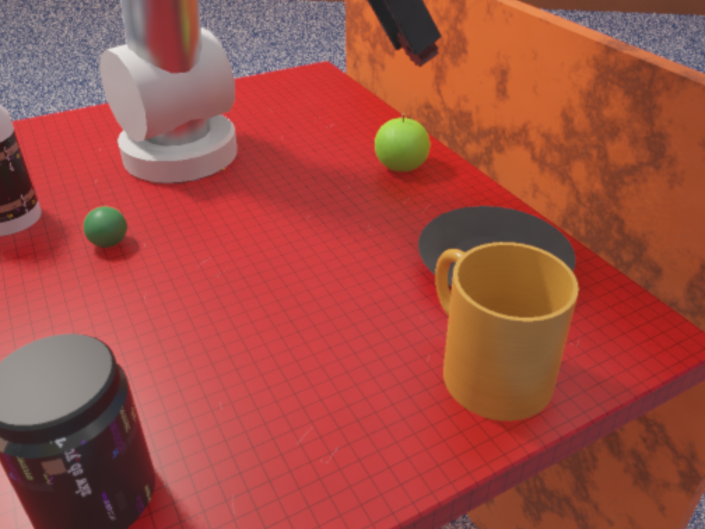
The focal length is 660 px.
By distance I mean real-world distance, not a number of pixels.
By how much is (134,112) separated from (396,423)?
0.44 meters

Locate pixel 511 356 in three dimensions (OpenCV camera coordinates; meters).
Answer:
(0.106, 0.061, 0.437)

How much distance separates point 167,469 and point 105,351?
0.11 meters

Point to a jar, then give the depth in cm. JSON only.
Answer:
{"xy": [69, 438], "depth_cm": 35.2}

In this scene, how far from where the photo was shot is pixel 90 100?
2.60 metres

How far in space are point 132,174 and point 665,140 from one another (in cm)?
55.8

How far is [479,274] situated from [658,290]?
24.0 cm

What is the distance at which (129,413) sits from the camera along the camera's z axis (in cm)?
38.4

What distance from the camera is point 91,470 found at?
368 millimetres

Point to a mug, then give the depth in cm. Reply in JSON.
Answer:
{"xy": [502, 347], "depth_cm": 43.4}

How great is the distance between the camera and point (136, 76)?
664mm

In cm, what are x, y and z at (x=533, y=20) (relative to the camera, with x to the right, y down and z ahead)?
(18.8, -25.2, 66.0)

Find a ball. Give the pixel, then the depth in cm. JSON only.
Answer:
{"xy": [105, 227], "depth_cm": 62.1}

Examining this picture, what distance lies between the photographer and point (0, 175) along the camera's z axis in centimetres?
63.1

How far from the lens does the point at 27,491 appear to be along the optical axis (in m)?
0.37

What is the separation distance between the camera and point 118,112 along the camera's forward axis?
28.90 inches

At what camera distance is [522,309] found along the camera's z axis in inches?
20.17
